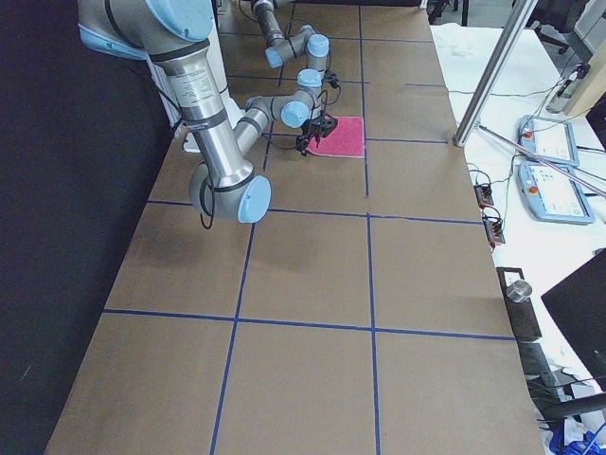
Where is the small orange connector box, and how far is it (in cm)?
(483, 191), 138.0 cm
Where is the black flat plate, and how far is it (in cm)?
(523, 316), 106.6 cm
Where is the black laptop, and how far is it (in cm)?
(578, 304), 88.0 cm
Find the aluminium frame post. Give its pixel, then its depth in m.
(503, 62), 1.123 m
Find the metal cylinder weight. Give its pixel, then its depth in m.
(518, 291), 1.077 m
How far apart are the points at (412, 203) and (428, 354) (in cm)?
53.3
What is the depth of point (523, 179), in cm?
144.0
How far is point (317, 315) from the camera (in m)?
1.029
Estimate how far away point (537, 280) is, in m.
1.207
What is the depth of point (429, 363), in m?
0.952
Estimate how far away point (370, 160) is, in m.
1.390
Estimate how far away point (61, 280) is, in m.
0.979
